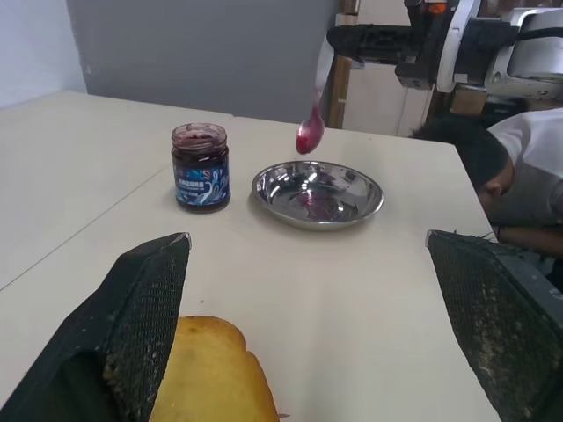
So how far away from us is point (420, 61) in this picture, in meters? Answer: Point (420, 61) has a depth from the camera of 0.269 m.
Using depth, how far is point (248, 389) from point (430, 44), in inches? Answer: The distance of point (248, 389) from point (430, 44) is about 10.5 in.
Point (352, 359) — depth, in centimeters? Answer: The estimated depth of point (352, 359) from the camera is 21.9 cm.
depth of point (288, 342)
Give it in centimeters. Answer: Measured from the camera, point (288, 342) is 22.8 cm away.
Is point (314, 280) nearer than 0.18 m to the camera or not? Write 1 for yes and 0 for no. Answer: 0
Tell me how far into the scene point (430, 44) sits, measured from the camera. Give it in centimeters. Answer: From where the picture was taken, point (430, 44) is about 26.0 cm away.
